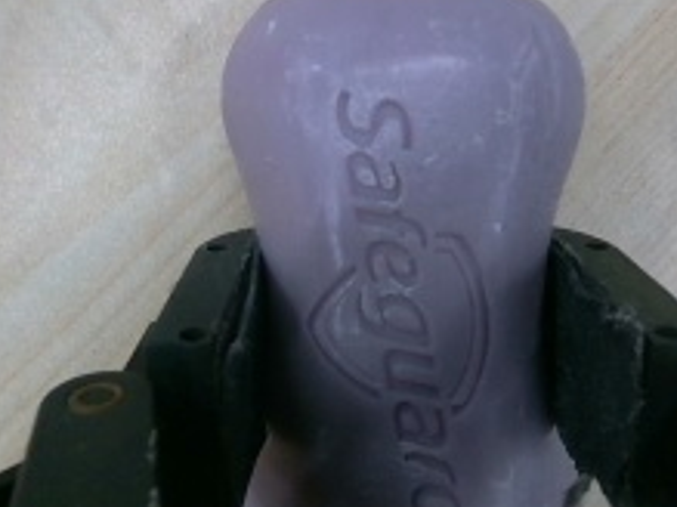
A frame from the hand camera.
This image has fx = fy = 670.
(1) The spot at (285, 66) is it farther from camera than the spot at (619, 100)?
Solution: no
(2) Which is farther away in this picture, the spot at (112, 261) or the purple soap located at (403, 279)?
Solution: the spot at (112, 261)
(3) Which of the spot at (88, 431) and the spot at (54, 239) is at the front, depth-wise?
Solution: the spot at (88, 431)
